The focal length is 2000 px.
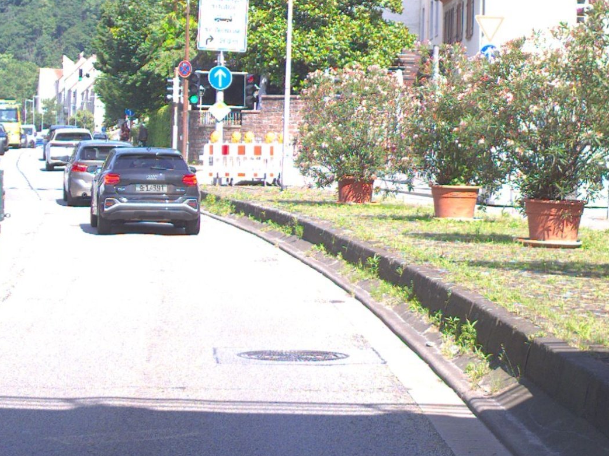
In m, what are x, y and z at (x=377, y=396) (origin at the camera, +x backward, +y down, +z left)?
(-13.01, 1.09, -0.47)

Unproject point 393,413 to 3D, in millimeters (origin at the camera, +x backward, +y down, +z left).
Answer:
(-12167, 1116, -540)

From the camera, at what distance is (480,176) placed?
31.5 meters

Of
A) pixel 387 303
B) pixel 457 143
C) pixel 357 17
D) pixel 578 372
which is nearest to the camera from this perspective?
pixel 578 372

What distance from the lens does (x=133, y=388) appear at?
13.3 metres

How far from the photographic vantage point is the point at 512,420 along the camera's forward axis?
1157 centimetres

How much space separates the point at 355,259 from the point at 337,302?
209 inches

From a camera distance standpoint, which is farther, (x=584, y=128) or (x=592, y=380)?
(x=584, y=128)

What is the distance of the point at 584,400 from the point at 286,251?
19.0m

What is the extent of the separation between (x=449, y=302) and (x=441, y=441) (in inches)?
259

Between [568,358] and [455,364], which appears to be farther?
[455,364]

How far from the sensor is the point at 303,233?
32.6m

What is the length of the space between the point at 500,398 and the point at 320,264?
14530 millimetres

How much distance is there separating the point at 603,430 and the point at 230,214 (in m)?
31.4

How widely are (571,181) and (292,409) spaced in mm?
13496

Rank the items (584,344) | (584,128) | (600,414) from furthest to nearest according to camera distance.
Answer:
(584,128), (584,344), (600,414)

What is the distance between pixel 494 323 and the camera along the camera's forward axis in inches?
582

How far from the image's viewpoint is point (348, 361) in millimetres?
15053

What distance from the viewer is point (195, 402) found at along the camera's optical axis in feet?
41.3

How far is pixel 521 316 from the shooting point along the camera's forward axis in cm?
1442

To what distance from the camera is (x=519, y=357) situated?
43.4 ft

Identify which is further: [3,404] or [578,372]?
[3,404]

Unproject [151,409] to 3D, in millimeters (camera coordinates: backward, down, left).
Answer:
(-12114, 1088, 923)
